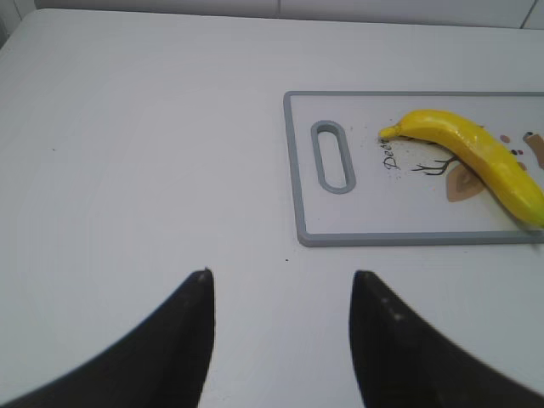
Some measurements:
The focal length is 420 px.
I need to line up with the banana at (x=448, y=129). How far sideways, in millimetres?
186 mm right
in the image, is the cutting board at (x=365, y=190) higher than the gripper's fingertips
yes
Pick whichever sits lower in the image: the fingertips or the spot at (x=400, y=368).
the spot at (x=400, y=368)
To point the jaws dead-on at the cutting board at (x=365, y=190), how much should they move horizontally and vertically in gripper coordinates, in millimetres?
92 mm right / 79 mm down
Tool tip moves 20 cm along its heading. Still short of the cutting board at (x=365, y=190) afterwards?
yes
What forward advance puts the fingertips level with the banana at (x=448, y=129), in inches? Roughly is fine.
14 in
